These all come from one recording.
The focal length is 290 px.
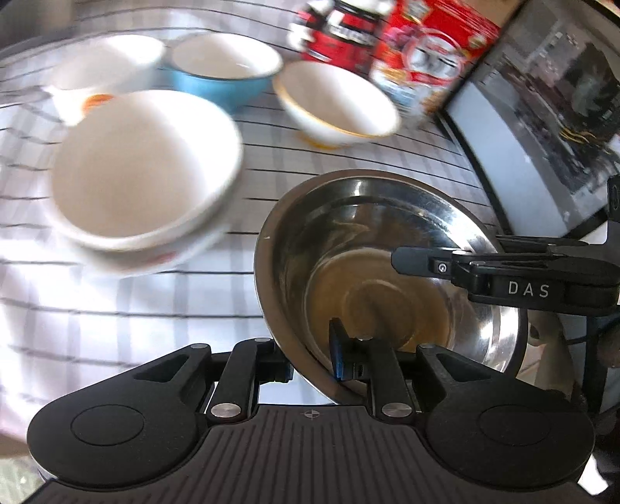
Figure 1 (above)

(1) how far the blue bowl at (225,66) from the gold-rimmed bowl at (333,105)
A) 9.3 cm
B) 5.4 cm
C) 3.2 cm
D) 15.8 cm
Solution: D
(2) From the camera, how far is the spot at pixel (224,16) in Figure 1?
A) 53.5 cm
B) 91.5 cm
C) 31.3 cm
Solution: C
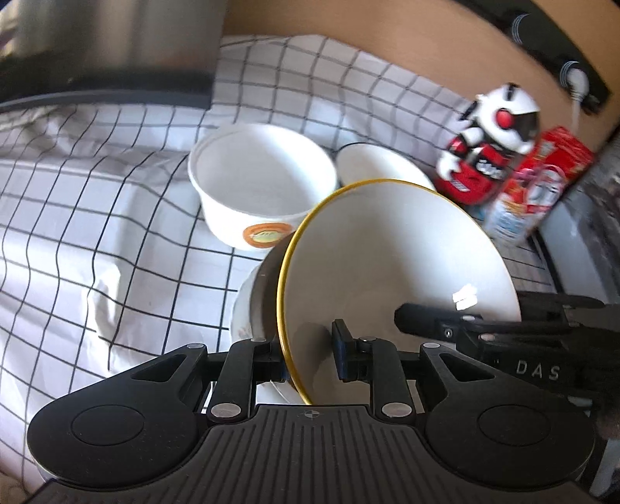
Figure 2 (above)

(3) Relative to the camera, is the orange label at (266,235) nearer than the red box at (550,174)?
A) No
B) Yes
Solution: B
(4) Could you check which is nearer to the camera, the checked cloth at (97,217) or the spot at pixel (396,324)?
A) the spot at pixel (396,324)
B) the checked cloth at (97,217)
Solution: A
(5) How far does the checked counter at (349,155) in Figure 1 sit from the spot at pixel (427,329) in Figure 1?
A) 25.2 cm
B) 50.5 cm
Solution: A
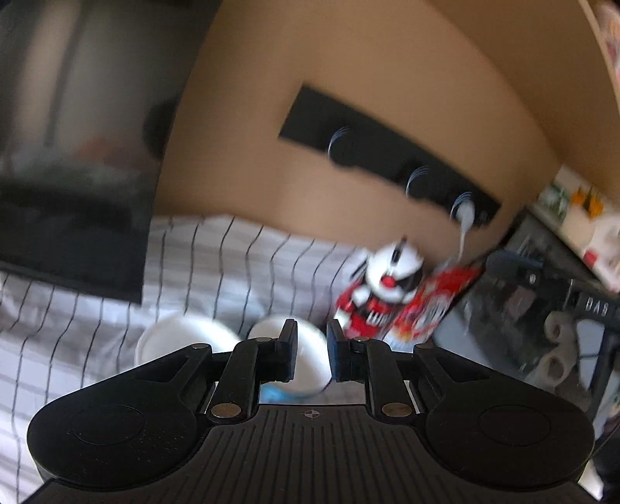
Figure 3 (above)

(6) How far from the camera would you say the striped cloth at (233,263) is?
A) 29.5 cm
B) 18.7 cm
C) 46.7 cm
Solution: C
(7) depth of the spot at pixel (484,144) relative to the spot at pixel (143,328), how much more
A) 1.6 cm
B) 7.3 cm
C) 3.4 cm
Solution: B
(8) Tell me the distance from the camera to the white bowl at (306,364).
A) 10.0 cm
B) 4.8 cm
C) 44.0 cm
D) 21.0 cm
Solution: C
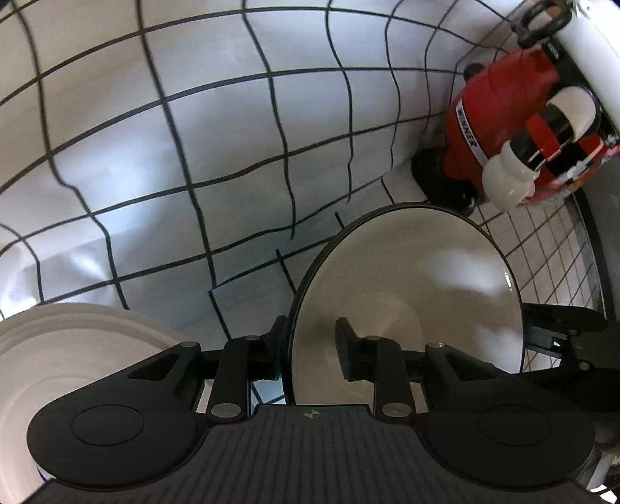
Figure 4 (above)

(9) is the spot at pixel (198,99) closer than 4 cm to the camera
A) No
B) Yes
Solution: A
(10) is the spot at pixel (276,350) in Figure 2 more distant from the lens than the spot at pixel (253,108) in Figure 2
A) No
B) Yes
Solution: A
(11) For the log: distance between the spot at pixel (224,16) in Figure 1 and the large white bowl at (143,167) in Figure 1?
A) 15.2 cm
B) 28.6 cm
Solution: B
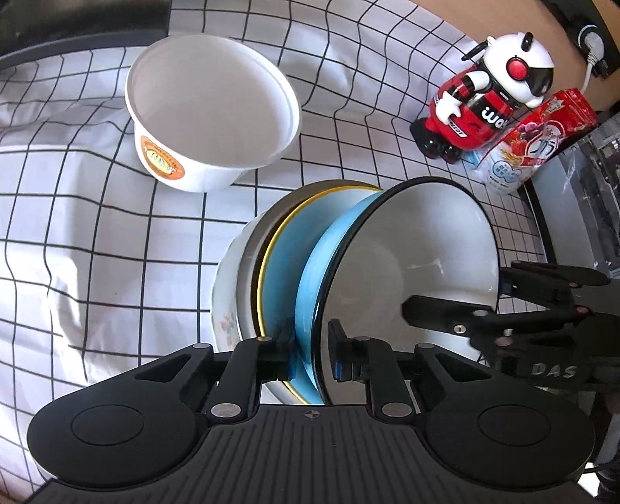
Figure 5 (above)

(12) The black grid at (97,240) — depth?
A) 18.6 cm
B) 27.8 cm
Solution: A
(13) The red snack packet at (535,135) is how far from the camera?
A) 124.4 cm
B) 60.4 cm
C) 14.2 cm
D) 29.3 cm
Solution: D
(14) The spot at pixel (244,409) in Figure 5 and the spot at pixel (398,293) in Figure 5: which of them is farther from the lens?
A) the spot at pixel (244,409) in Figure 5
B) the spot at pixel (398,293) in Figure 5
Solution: B
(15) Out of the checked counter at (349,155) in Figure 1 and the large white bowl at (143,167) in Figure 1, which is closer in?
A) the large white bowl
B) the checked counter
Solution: A
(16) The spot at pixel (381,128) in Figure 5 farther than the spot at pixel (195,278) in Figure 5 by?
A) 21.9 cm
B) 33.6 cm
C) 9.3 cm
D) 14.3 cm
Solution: D
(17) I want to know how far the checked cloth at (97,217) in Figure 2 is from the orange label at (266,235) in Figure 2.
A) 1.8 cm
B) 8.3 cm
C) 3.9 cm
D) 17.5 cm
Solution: D
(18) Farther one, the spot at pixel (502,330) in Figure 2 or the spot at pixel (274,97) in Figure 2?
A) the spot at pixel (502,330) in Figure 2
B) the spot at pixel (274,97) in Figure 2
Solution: B
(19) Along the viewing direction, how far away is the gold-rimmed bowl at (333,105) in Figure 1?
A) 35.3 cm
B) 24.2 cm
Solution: A
